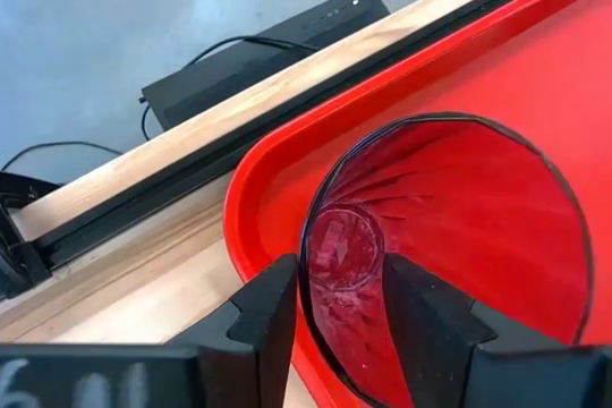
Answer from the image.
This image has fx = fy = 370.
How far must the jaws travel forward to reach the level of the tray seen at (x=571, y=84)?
Roughly 22.6 cm.
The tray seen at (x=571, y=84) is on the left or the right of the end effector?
Looks like right.
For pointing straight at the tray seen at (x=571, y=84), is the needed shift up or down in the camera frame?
Shift up.
